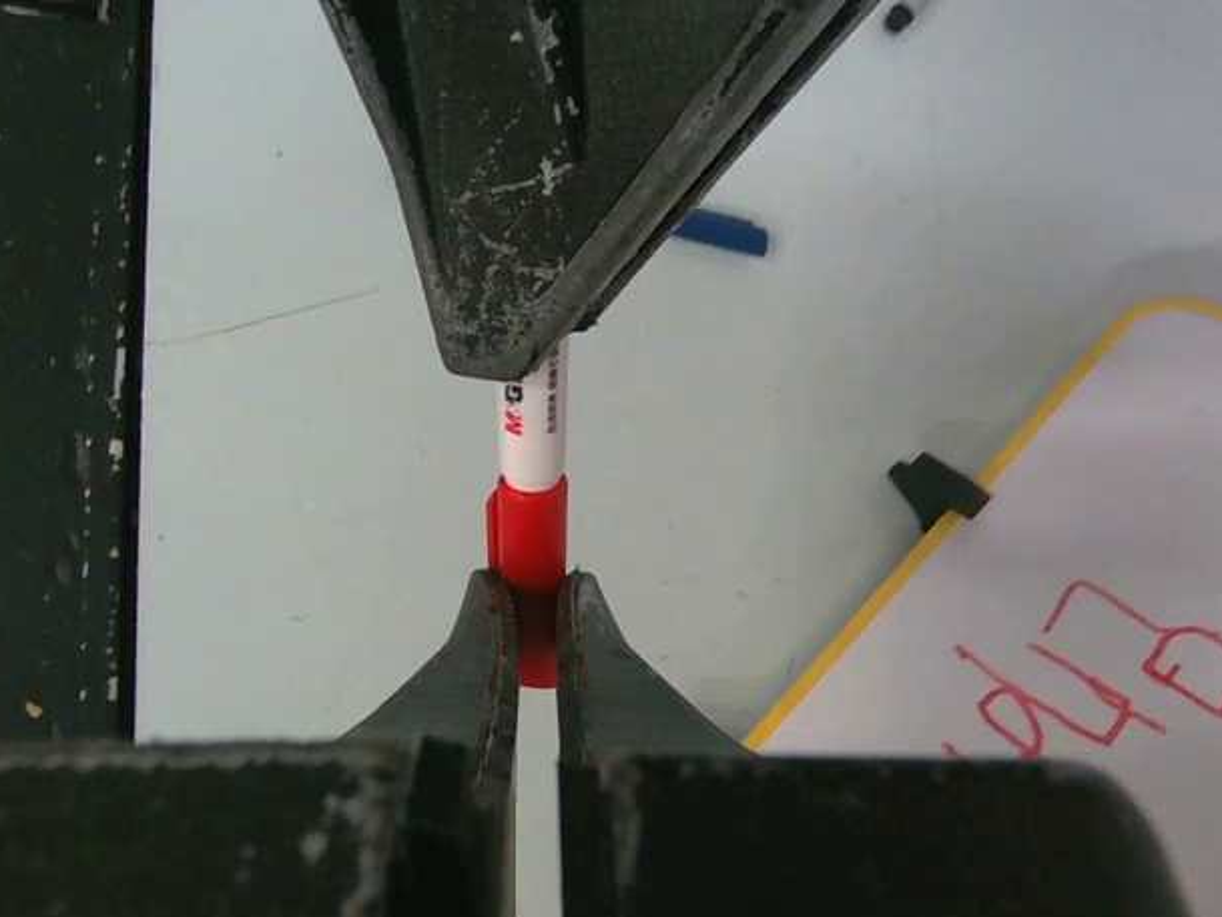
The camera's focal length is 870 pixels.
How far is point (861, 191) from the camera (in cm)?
35.3
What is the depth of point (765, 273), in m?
0.341
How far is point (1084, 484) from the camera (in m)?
0.336
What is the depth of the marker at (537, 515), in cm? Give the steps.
Physical size ~ 1.2 cm
Endpoints: (488, 515), (566, 515)
Size in pixels = 566 - 488 = 78 px
Distance from the camera = focal length * physical size / size in pixels = 870 * 1.2 / 78 = 13.4 cm
